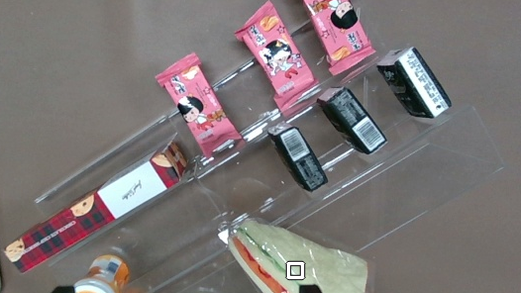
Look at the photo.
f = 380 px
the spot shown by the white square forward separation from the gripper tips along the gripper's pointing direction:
18.5 cm
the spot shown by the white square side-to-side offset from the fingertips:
right by 8.2 cm
